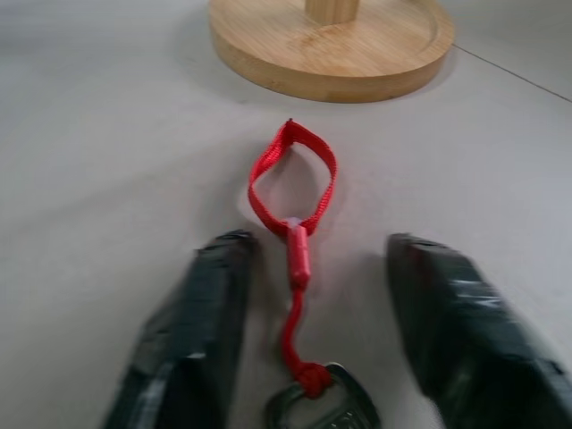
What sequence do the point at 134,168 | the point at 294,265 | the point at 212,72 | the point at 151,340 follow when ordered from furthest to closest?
the point at 212,72 > the point at 134,168 > the point at 294,265 > the point at 151,340

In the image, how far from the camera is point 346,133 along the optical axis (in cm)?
14.3

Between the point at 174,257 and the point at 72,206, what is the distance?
0.041 m

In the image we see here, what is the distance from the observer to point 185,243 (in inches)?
4.22

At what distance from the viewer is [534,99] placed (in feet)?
0.541

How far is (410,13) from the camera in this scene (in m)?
0.193

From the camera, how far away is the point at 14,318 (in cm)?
9.1

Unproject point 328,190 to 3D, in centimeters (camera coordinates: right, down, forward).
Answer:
(1.5, -0.7, 11.3)

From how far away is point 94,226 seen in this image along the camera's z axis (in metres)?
0.110

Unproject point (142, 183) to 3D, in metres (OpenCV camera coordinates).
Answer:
(-0.048, -0.011, 0.122)

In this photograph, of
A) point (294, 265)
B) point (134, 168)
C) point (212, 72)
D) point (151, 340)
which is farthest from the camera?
point (212, 72)

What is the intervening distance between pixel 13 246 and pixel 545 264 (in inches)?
6.43

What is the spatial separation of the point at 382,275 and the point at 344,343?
24 millimetres

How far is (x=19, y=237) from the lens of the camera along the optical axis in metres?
0.107

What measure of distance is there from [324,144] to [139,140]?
2.78 inches

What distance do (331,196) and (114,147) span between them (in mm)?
83

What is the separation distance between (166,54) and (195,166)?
0.266ft

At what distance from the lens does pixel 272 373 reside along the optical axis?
0.085m

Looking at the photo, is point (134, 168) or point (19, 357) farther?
point (134, 168)

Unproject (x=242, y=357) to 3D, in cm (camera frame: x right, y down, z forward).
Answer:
(-1.0, 3.5, 8.7)

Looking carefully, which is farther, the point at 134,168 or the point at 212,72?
the point at 212,72

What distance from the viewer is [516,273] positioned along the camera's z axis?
0.351ft

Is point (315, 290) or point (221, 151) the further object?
point (221, 151)
